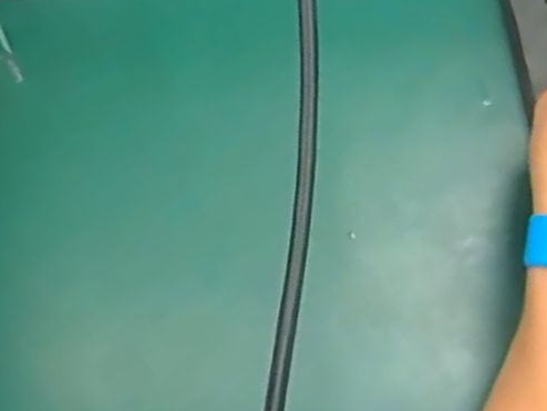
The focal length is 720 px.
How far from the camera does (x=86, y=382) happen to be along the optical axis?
400 millimetres

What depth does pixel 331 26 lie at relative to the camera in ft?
1.324

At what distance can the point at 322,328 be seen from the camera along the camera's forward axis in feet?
1.210

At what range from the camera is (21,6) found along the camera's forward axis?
0.431 m

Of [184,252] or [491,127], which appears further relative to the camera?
[184,252]

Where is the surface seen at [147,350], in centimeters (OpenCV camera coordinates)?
(-6.4, 7.5, 40.3)

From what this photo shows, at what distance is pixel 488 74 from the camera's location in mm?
376

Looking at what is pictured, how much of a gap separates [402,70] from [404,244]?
0.325 ft

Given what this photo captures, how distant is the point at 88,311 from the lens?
0.409 meters

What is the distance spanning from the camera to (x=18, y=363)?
401mm

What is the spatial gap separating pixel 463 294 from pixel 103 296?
19.2 cm

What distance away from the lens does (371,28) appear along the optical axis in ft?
1.311

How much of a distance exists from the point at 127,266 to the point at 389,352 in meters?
0.151

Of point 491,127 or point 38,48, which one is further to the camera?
point 38,48

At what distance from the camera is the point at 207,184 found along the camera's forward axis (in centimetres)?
41.3

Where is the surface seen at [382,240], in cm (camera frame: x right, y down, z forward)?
(5.7, 1.8, 37.0)

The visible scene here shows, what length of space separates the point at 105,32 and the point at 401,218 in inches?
7.96

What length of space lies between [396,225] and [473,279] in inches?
1.89

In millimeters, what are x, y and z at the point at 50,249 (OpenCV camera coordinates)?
(-116, 22, 411)

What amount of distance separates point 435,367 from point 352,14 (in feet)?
0.649
